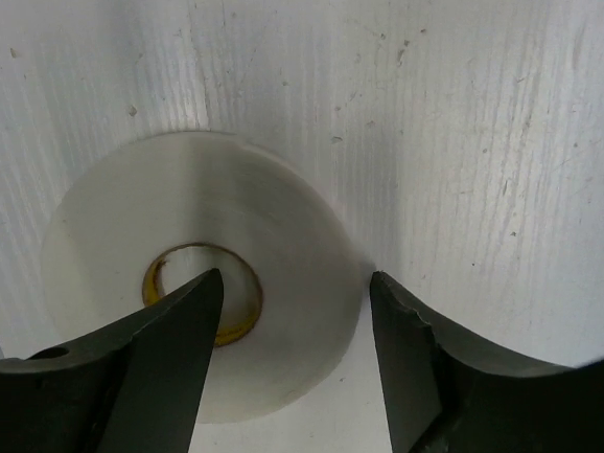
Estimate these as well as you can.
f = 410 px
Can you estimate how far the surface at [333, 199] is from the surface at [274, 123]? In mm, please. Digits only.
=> 32
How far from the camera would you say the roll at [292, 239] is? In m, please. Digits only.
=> 0.143
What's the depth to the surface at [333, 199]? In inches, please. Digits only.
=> 5.5
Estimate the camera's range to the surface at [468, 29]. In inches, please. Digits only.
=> 4.8
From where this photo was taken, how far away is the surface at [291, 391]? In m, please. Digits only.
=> 0.166
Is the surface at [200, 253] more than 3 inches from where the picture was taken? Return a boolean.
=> true
